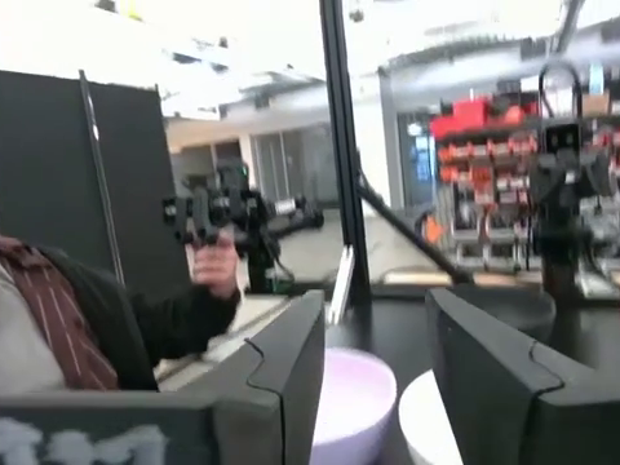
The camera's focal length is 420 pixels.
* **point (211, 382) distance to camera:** 2.4 inches.
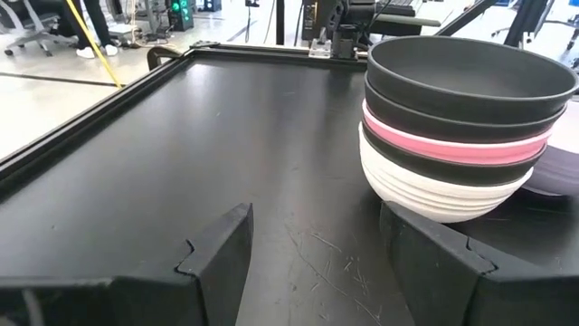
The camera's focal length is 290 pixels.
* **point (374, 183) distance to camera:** 10.2 inches.
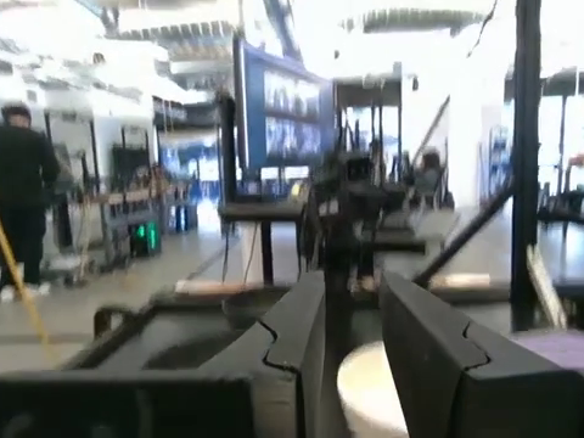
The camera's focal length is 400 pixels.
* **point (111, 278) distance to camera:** 172.8 inches.
